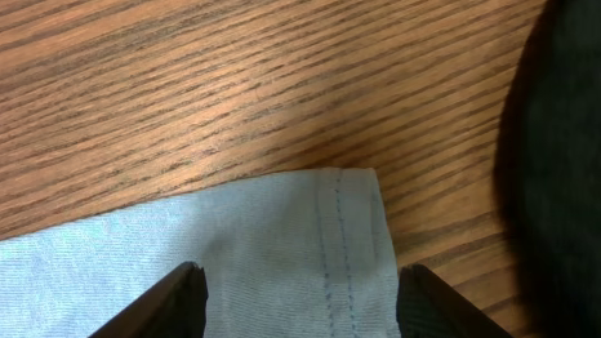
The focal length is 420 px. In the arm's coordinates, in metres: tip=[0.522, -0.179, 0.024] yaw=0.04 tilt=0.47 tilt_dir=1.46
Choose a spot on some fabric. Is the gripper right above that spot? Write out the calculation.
Fabric: pixel (283, 232)
Where the gripper would land: (293, 255)
Gap right in the picture ≈ -0.003 m
Gap up in the picture ≈ 0.007 m
Picture right, in the arm's axes = (cos(yaw), sin(yaw)) = (cos(0.04), sin(0.04)) = (0.999, 0.040)
Picture up, in the arm's axes = (-sin(yaw), cos(yaw)) = (-0.040, 0.999)
Move = gap right * picture right + gap up * picture up = -0.003 * (0.999, 0.040) + 0.007 * (-0.040, 0.999) = (-0.003, 0.007) m
Goal = tip + move = (0.522, -0.179) + (-0.003, 0.007) = (0.519, -0.172) m
Distance to move = sqrt((-0.003)^2 + 0.007^2) = 0.008 m
Lined up (within 0.02 m)? 0.008 < 0.02, so yes
